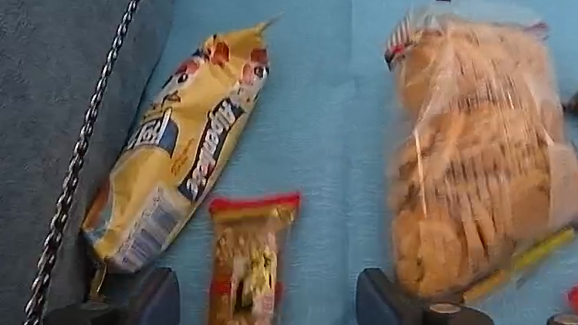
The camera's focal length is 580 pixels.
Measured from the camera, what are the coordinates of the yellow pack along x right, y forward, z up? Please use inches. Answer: (-1.1, 7.4, 0.0)
